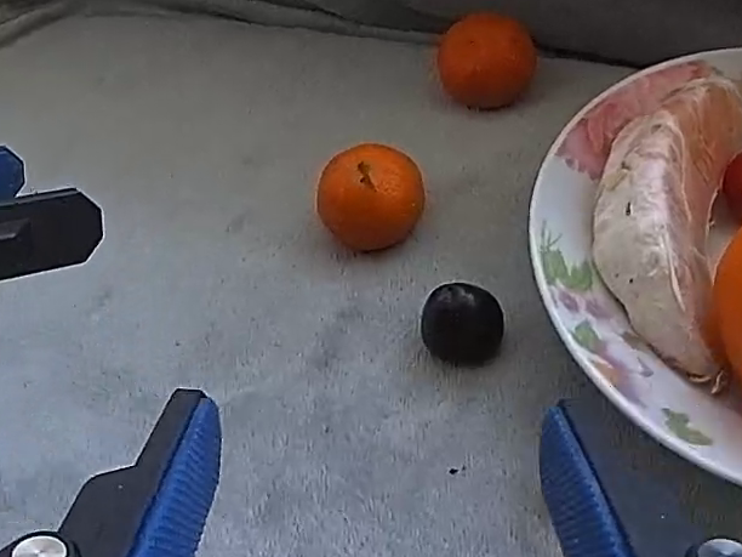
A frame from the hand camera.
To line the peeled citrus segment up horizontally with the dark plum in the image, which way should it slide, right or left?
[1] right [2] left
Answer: 2
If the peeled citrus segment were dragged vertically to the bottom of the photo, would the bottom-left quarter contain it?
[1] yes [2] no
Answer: 2
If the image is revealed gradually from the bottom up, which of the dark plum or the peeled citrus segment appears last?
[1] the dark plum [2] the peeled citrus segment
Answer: 2
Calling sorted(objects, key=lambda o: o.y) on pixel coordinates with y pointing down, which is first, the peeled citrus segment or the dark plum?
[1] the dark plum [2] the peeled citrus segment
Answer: 2
